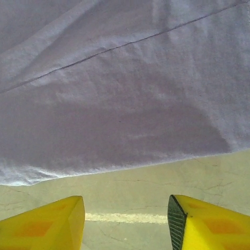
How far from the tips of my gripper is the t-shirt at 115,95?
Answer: 10.5 cm.
